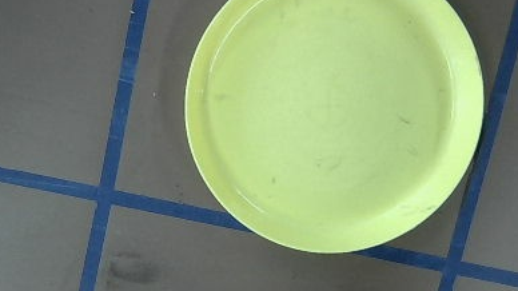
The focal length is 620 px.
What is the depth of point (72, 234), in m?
0.410
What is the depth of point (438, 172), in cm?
39.6
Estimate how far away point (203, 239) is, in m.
0.411
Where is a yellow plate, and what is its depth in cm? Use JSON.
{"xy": [333, 107], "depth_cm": 39.4}
